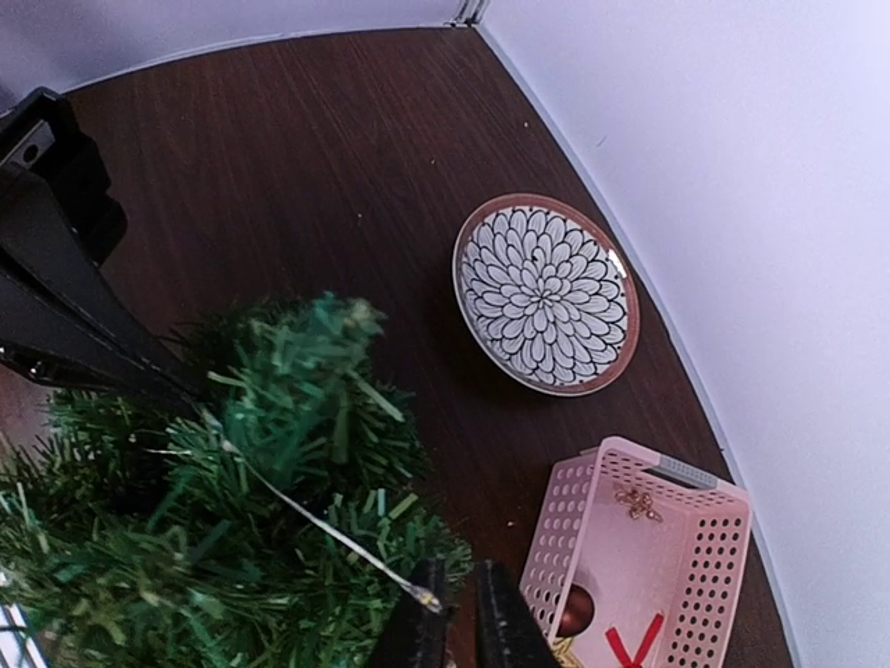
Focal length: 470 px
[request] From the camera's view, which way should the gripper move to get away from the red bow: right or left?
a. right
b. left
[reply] b. left
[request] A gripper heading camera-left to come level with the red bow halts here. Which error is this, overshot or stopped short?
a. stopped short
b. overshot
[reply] b. overshot
